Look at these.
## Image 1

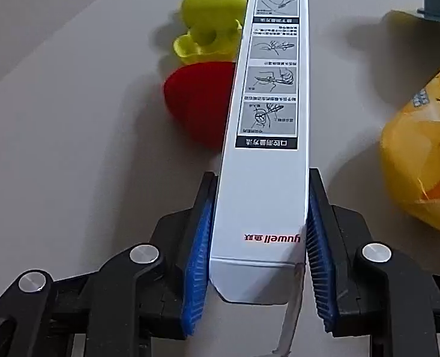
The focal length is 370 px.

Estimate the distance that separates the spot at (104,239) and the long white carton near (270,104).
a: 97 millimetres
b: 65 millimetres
a
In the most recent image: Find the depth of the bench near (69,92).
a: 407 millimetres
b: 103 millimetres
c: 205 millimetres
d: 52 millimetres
c
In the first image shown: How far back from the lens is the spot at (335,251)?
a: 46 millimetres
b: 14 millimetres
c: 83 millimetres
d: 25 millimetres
c
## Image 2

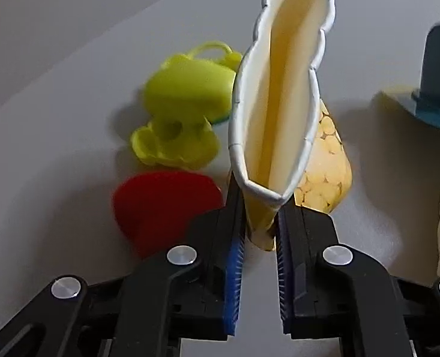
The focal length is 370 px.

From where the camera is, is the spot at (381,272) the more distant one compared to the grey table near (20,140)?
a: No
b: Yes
a
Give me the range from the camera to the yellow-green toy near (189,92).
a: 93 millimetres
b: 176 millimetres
b
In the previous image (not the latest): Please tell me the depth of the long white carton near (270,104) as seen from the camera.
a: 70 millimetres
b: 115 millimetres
b
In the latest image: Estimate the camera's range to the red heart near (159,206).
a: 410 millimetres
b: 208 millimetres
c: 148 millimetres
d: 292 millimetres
c
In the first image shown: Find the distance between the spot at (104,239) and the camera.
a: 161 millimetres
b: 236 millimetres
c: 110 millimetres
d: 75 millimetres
a
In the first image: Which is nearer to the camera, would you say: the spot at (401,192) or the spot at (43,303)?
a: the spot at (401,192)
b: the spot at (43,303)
b
